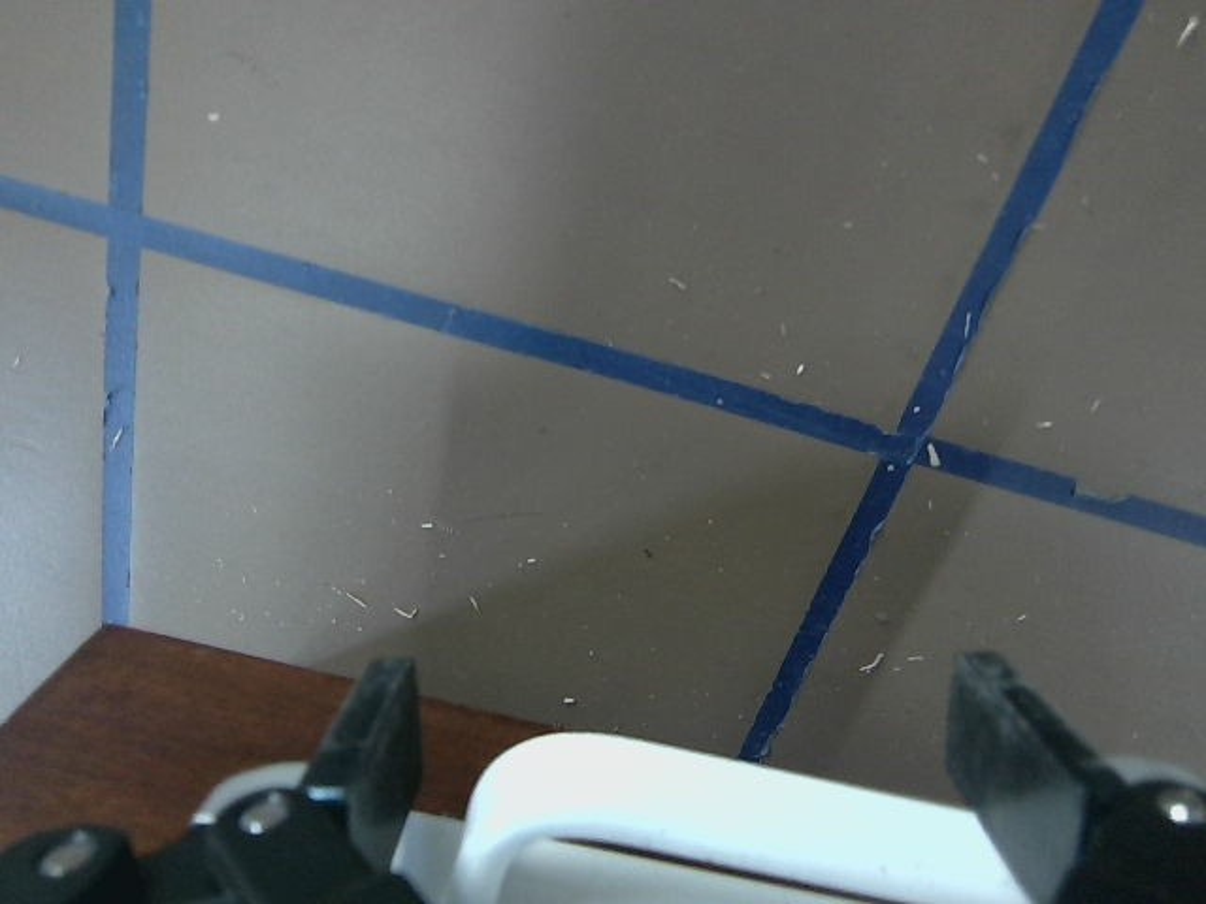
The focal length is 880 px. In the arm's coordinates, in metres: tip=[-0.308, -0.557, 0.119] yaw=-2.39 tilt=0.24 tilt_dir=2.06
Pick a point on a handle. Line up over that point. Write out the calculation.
Handle: at (715, 808)
Spot straight below the gripper: (688, 408)
Offset right in the picture ~ 0.007 m
Offset up in the picture ~ -0.046 m
Picture right, in the arm's axes = (cos(yaw), sin(yaw)) = (cos(-2.39), sin(-2.39)) = (-0.731, -0.683)
Picture up, in the arm's axes = (-sin(yaw), cos(yaw)) = (0.683, -0.731)
Move = offset right * picture right + offset up * picture up = 0.007 * (-0.731, -0.683) + (-0.046) * (0.683, -0.731) = (-0.037, 0.029) m
Goal = tip + move = (-0.308, -0.557) + (-0.037, 0.029) = (-0.345, -0.528) m
Length of the move = sqrt((-0.037)**2 + 0.029**2) = 0.047 m
Already lined up (within 0.02 m)? 0.047 >= 0.02, so no
